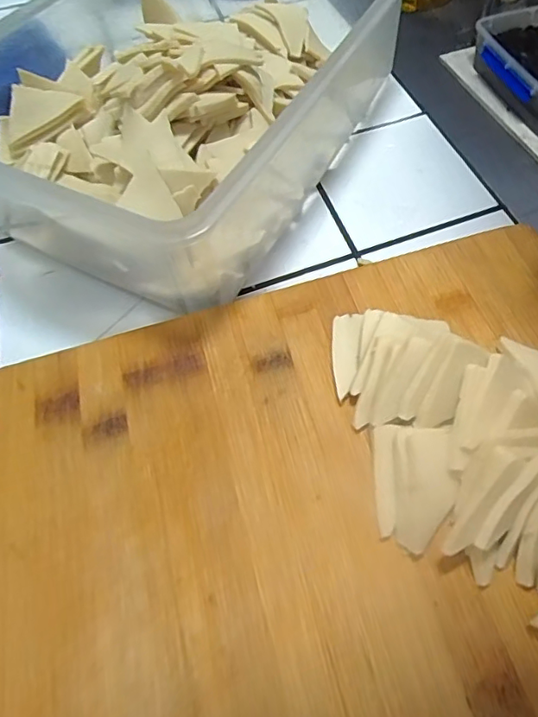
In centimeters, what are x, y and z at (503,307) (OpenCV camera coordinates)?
(11.7, -2.6, 26.5)

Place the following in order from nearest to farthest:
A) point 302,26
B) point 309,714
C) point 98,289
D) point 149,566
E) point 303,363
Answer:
1. point 309,714
2. point 149,566
3. point 303,363
4. point 98,289
5. point 302,26

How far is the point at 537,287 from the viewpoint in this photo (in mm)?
270

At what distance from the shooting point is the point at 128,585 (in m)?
0.231

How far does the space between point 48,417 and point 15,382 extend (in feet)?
0.086

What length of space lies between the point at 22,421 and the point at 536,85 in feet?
4.656

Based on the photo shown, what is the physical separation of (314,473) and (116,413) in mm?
92

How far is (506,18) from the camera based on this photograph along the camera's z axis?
133.1cm

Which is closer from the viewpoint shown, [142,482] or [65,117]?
[142,482]

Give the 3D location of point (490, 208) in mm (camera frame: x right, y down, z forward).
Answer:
(138, -94, 320)

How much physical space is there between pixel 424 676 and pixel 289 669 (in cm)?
4.6

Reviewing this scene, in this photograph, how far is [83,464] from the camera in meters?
0.254

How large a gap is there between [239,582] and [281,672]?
0.101 ft

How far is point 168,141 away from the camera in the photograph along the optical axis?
287 millimetres

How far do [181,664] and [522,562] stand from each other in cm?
12.5

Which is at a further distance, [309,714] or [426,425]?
[426,425]

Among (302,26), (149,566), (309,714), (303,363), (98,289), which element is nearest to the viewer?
(309,714)

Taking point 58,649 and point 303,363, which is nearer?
point 58,649

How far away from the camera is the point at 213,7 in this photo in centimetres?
43.7

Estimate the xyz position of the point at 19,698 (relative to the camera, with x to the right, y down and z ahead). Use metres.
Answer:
(-0.080, 0.107, 0.220)

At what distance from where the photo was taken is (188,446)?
0.252m

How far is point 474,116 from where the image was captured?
1356 mm

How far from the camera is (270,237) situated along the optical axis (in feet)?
0.998
